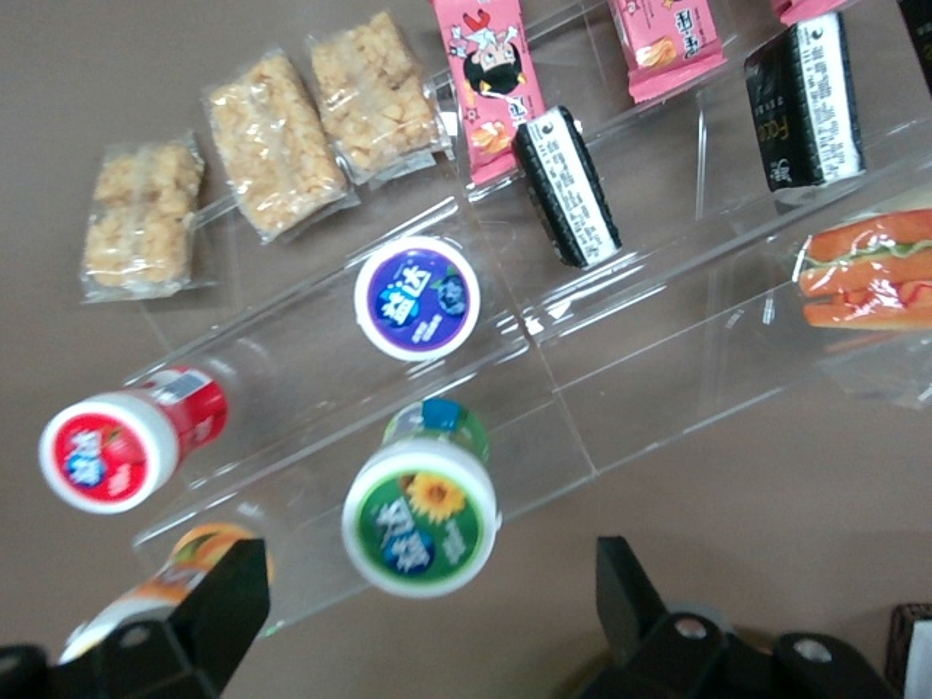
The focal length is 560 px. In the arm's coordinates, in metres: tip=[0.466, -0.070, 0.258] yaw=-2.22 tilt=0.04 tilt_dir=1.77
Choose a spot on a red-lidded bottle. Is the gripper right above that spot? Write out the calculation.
Red-lidded bottle: pixel (125, 444)
Going straight down, the gripper lands at: (447, 486)
Gap right in the picture ≈ -0.154 m
Gap up in the picture ≈ -0.004 m
Picture right, in the arm's axes = (cos(yaw), sin(yaw)) = (cos(-2.22), sin(-2.22)) = (-0.605, -0.797)
Picture up, in the arm's axes = (-sin(yaw), cos(yaw)) = (0.797, -0.605)
Move = gap right · picture right + gap up · picture up = -0.154 · (-0.605, -0.797) + (-0.004) · (0.797, -0.605) = (0.090, 0.125) m
Target = tip + move = (0.466, -0.070) + (0.090, 0.125) = (0.556, 0.055) m
Distance to move = √(0.090² + 0.125²) = 0.154 m
Lined up (within 0.02 m)? 0.154 ≥ 0.02, so no
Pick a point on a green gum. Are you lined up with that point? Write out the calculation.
Green gum: pixel (420, 510)
Going straight down, the gripper lands at: (447, 486)
Gap right in the picture ≈ -0.010 m
Gap up in the picture ≈ -0.009 m
Picture right, in the arm's axes = (cos(yaw), sin(yaw)) = (cos(-2.22), sin(-2.22)) = (-0.605, -0.797)
Picture up, in the arm's axes = (-sin(yaw), cos(yaw)) = (0.797, -0.605)
Move = gap right · picture right + gap up · picture up = -0.010 · (-0.605, -0.797) + (-0.009) · (0.797, -0.605) = (-0.001, 0.013) m
Target = tip + move = (0.466, -0.070) + (-0.001, 0.013) = (0.465, -0.057) m
Distance to move = √((-0.001)² + 0.013²) = 0.013 m
Lined up (within 0.02 m)? 0.013 < 0.02, so yes
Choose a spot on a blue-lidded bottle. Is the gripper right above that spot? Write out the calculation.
Blue-lidded bottle: pixel (418, 297)
Going straight down, the gripper lands at: (447, 486)
Gap right in the picture ≈ -0.015 m
Gap up in the picture ≈ 0.061 m
Picture right, in the arm's axes = (cos(yaw), sin(yaw)) = (cos(-2.22), sin(-2.22)) = (-0.605, -0.797)
Picture up, in the arm's axes = (-sin(yaw), cos(yaw)) = (0.797, -0.605)
Move = gap right · picture right + gap up · picture up = -0.015 · (-0.605, -0.797) + 0.061 · (0.797, -0.605) = (0.058, -0.025) m
Target = tip + move = (0.466, -0.070) + (0.058, -0.025) = (0.524, -0.095) m
Distance to move = √(0.058² + (-0.025)²) = 0.063 m
Lined up (within 0.02 m)? 0.063 ≥ 0.02, so no
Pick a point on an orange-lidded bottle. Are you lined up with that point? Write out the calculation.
Orange-lidded bottle: pixel (160, 584)
Going straight down, the gripper lands at: (447, 486)
Gap right in the picture ≈ -0.123 m
Gap up in the picture ≈ -0.053 m
Picture right, in the arm's axes = (cos(yaw), sin(yaw)) = (cos(-2.22), sin(-2.22)) = (-0.605, -0.797)
Picture up, in the arm's axes = (-sin(yaw), cos(yaw)) = (0.797, -0.605)
Move = gap right · picture right + gap up · picture up = -0.123 · (-0.605, -0.797) + (-0.053) · (0.797, -0.605) = (0.032, 0.130) m
Target = tip + move = (0.466, -0.070) + (0.032, 0.130) = (0.498, 0.060) m
Distance to move = √(0.032² + 0.130²) = 0.134 m
Lined up (within 0.02 m)? 0.134 ≥ 0.02, so no
